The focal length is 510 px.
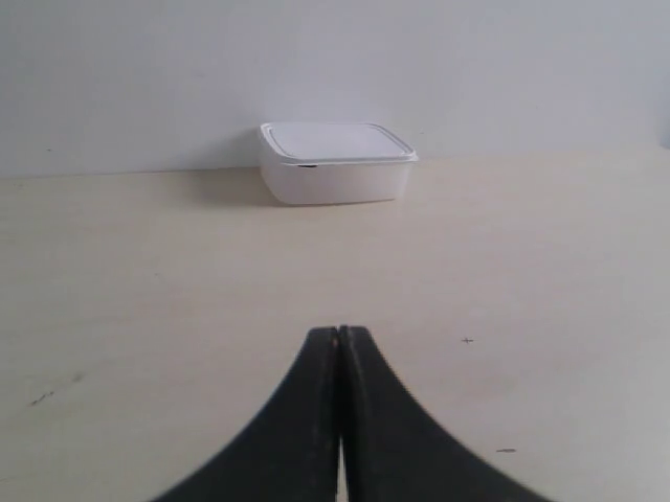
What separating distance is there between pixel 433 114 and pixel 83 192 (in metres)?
0.483

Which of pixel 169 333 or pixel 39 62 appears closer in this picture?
pixel 169 333

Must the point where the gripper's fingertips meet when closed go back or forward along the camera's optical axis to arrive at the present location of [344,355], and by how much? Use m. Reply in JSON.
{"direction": "back", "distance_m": 0.020}

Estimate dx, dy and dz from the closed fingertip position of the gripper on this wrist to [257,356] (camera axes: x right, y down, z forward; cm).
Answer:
(-5.9, 6.5, 27.1)

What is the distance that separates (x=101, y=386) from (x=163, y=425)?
56mm

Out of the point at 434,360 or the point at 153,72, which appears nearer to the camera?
the point at 434,360

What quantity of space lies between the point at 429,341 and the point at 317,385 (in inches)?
13.94

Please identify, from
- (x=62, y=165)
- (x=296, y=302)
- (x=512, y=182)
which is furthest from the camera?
(x=512, y=182)

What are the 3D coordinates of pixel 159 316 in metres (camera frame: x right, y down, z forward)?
(-0.140, 0.072, 0.418)

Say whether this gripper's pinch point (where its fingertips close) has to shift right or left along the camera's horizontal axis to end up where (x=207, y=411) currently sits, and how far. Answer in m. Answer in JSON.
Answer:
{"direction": "left", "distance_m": 0.084}

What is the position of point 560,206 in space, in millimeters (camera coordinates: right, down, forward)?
(305, -29, 696)

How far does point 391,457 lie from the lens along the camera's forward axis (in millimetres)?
68

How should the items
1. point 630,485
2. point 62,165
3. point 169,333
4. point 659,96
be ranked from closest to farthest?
point 630,485 → point 169,333 → point 62,165 → point 659,96

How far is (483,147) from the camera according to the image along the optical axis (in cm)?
82.9

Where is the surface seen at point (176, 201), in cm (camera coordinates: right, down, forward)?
(-18.0, -3.1, 59.4)

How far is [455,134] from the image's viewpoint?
797 mm

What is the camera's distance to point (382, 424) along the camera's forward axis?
77 mm

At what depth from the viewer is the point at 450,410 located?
36.5 centimetres

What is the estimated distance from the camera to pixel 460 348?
42.2 centimetres

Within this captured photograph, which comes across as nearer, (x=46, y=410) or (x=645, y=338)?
(x=46, y=410)

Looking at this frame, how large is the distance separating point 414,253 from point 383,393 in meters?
0.469

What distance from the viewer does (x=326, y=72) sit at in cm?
67.0

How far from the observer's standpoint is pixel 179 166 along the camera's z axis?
2.181 ft

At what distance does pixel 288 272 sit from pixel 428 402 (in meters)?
0.185

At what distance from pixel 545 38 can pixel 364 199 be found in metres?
0.383

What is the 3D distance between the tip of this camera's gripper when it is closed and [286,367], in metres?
0.276

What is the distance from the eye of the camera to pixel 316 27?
0.636 m
